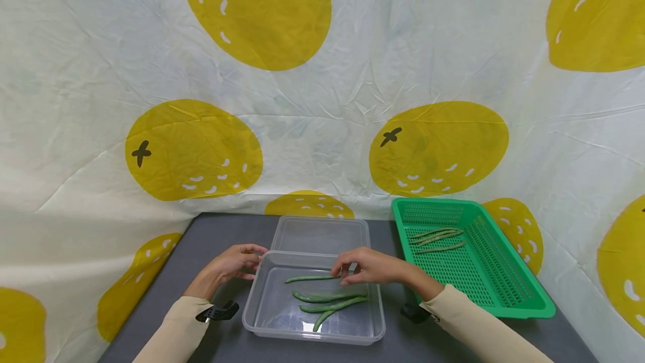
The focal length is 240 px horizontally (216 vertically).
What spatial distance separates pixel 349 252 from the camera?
48.4cm

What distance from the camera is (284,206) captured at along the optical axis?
77.4 centimetres

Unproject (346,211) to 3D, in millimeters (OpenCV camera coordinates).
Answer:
(95, 111, 774)

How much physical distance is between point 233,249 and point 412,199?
0.514m

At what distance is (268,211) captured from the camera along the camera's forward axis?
0.794 m

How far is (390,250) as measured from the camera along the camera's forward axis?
688mm

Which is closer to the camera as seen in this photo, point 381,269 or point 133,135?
point 381,269

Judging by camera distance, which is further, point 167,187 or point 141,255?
point 167,187

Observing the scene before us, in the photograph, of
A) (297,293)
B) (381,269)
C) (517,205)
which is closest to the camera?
(381,269)

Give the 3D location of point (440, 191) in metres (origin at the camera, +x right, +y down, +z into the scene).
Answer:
(0.367, 0.037, 0.701)

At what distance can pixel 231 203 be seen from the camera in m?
0.758

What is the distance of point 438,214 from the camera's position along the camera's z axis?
734 mm

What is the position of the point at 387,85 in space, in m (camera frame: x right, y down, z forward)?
(0.149, -0.224, 0.503)

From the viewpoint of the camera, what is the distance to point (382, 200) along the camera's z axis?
2.383 feet

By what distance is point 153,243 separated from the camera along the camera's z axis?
1.973 ft

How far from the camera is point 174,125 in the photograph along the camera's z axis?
1.825ft

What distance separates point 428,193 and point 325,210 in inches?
12.67

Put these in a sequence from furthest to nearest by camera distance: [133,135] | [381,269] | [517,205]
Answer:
[517,205], [133,135], [381,269]

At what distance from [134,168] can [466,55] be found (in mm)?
732

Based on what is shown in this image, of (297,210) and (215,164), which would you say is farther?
(297,210)

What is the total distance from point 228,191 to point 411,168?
542 mm

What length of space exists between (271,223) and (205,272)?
12.48 inches

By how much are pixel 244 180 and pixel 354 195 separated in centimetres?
33.6
